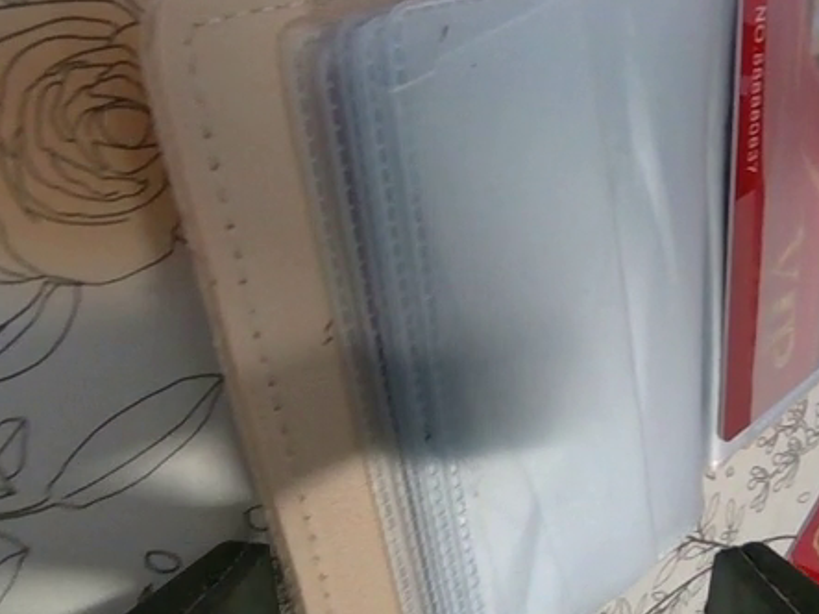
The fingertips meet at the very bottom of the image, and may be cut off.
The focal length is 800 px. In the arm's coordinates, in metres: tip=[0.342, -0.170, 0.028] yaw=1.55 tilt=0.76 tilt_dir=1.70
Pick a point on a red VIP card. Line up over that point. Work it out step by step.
Red VIP card: at (818, 13)
Going straight down, the gripper lands at: (441, 549)
Gap right in the image ≈ 0.088 m
Gap up in the image ≈ 0.064 m
Image right, in the arm's axes = (cos(yaw), sin(yaw)) = (cos(1.55), sin(1.55)) = (0.021, 1.000)
Image up, in the arm's axes = (-sin(yaw), cos(yaw)) = (-1.000, 0.021)
Move = gap right × image right + gap up × image up = 0.088 × (0.021, 1.000) + 0.064 × (-1.000, 0.021) = (-0.062, 0.089) m
New position = tip + move = (0.342, -0.170) + (-0.062, 0.089) = (0.280, -0.081) m
Distance to move = √((-0.062)² + 0.089²) = 0.108 m
Lined up before moving (within 0.02 m)? 0.108 ≥ 0.02, so no
